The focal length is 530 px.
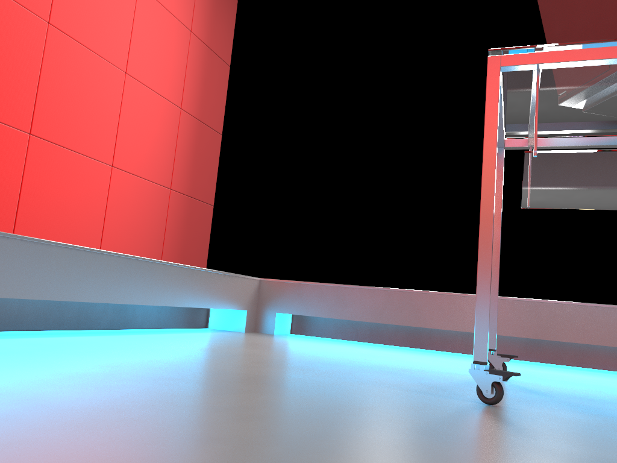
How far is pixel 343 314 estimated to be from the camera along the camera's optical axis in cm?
236

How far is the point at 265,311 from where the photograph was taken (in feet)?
8.17

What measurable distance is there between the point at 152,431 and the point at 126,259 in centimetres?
116

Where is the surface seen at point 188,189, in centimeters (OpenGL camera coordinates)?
(-75, 26, -334)

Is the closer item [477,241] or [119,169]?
[119,169]

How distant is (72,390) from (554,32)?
1.30 meters

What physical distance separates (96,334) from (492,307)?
3.89 feet

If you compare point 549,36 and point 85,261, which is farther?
point 85,261

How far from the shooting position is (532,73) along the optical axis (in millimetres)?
1150

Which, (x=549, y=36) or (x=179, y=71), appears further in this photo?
(x=179, y=71)

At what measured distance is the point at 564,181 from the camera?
1.20m

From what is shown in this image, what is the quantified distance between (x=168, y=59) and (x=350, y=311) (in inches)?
72.5

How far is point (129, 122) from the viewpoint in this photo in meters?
2.82

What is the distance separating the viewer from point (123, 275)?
5.39ft

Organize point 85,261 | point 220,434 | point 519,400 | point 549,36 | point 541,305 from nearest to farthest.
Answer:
1. point 220,434
2. point 519,400
3. point 549,36
4. point 85,261
5. point 541,305

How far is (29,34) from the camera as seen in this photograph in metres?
2.22

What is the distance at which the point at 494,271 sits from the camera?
1.50 m

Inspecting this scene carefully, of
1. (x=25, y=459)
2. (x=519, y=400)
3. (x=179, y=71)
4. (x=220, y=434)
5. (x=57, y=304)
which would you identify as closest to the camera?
(x=25, y=459)

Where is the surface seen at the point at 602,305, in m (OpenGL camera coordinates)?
(1.10, -0.28, -2.01)

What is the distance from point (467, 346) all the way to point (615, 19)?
1547mm

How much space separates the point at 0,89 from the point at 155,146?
0.98 m

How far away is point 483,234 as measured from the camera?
102 centimetres

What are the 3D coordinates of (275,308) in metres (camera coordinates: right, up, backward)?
(-0.15, -0.36, -2.48)
